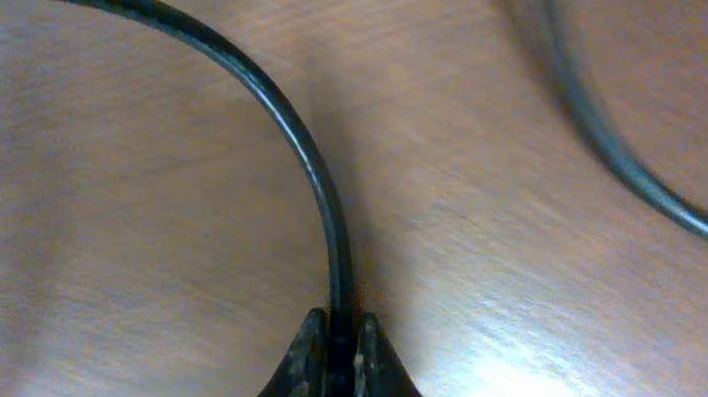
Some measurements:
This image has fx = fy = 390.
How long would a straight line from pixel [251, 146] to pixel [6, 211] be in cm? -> 7.0 cm
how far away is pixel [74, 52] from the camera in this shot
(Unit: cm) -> 10.7 cm
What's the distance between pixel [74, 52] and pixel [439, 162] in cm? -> 10.5 cm
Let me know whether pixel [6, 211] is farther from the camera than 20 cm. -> no
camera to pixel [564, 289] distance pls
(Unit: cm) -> 10.4 cm
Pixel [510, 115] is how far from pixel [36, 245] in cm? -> 13.4 cm
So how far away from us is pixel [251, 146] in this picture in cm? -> 10.5 cm
